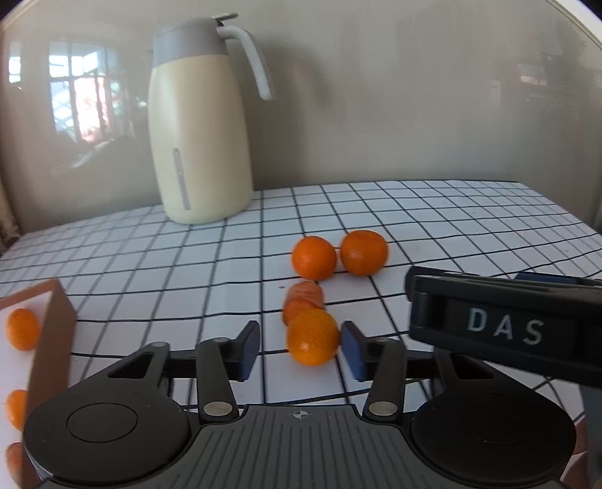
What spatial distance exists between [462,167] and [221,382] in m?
0.597

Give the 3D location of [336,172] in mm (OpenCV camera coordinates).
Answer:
(63, -155, 481)

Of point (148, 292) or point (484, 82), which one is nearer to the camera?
point (148, 292)

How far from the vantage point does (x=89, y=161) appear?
15.88 inches

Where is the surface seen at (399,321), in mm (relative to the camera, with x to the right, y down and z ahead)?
(73, 45, 198)

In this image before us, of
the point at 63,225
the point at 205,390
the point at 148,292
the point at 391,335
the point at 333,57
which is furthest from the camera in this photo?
the point at 63,225

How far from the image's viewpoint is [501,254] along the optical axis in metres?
0.260

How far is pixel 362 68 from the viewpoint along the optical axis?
387 mm

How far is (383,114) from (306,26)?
0.205 metres

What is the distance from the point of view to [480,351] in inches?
2.48

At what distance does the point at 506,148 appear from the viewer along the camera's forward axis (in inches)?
18.62

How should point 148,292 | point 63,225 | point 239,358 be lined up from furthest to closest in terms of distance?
point 63,225 → point 148,292 → point 239,358

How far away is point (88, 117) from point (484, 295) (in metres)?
0.599

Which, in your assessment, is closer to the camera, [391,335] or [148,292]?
[391,335]

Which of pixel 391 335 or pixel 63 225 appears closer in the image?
pixel 391 335

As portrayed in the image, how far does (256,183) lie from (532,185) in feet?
2.218

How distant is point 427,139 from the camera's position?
0.460m

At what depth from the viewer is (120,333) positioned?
0.194 meters

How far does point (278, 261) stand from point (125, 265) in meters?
0.181

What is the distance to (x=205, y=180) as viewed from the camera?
322 mm

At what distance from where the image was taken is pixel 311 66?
0.380m

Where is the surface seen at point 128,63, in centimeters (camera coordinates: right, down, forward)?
(-29.7, -33.9, 32.6)

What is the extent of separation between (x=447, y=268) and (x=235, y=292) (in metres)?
0.201
